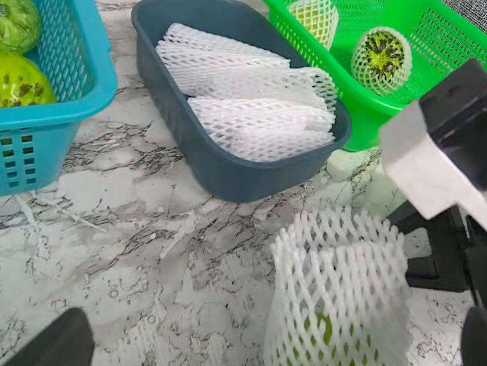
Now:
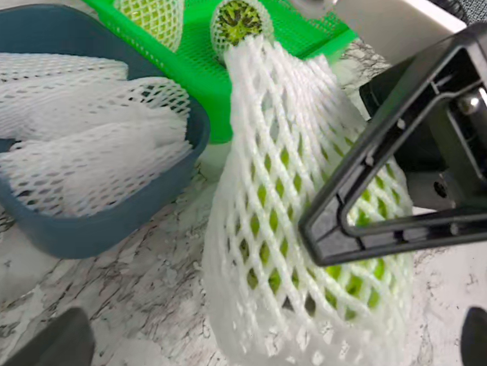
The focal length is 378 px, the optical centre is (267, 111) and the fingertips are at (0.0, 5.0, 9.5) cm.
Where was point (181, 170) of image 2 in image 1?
[322, 155]
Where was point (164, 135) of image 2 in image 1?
[314, 121]
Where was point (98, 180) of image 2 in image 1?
[260, 139]
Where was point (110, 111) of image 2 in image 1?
[274, 90]
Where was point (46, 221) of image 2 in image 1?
[223, 153]
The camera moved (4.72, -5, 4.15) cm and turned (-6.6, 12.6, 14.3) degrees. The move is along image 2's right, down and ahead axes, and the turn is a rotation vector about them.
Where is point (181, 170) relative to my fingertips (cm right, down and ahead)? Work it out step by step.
Match in image 1: (322, 155)
Lens distortion: small
With the camera's turn undone = (322, 155) rotated by (6.6, -12.6, -14.3) degrees = (243, 107)
Disparity in y = 107 − 170 = -63 px
Pixels from centre = 107 − 111 = -4 px
Depth = (focal length × move down − pixels from centre × move ahead) ÷ disparity = (378 × (-5) − (-4) × 4.15) ÷ (-63) = (-1890 − (-16.6)) ÷ (-63) = -1873.4 ÷ (-63) = 29.7 cm
Right of the camera ≈ -6.8 cm
Down from the camera ≈ 4.4 cm
Offset = (right, down, depth) − fingertips = (-6.8, 4.4, 29.7) − (0.0, 5.0, 9.5) = (-6.8, -0.6, 20.2) cm
If I closed now, would that point be between the fingertips? no
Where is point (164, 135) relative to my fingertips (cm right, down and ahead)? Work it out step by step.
Match in image 1: (314, 121)
Lens distortion: small
With the camera's turn undone = (314, 121) rotated by (6.6, -12.6, -14.3) degrees = (227, 76)
Disparity in x = 227 − 164 = 63 px
Pixels from centre = 227 − 267 = -40 px
Depth = (focal length × move right − pixels from centre × move ahead) ÷ disparity = (378 × 4.72 − (-40) × 4.15) ÷ 63 = (1784.16 − (-166)) ÷ 63 = 1950.16 ÷ 63 = 31.0 cm
Right of the camera ≈ -8.5 cm
Down from the camera ≈ 1.8 cm
Offset = (right, down, depth) − fingertips = (-8.5, 1.8, 31.0) − (0.0, 5.0, 9.5) = (-8.5, -3.2, 21.5) cm
If I closed now, would that point be between the fingertips? no
